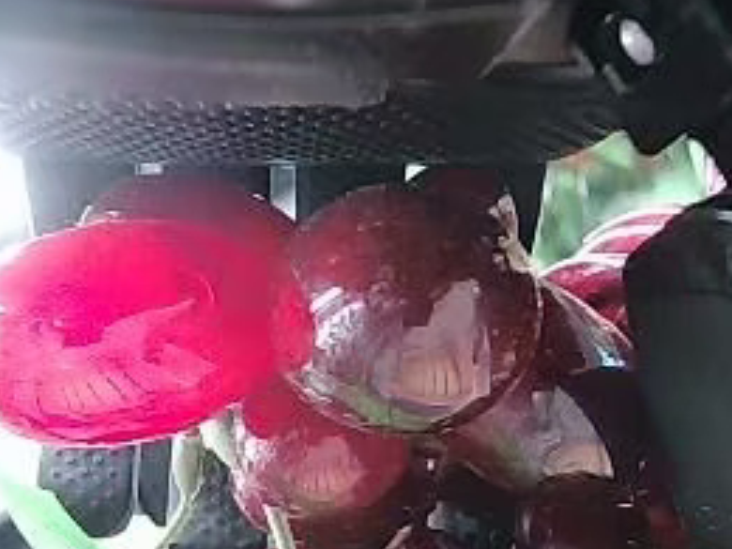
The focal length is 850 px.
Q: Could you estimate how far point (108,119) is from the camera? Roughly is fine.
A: 8 centimetres.
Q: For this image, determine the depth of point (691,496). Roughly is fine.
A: 8 centimetres.
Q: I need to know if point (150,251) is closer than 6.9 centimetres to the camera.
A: No.
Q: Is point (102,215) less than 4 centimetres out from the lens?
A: No.
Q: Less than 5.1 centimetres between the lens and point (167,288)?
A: No.
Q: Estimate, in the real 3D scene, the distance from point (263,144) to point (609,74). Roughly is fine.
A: 3 centimetres.
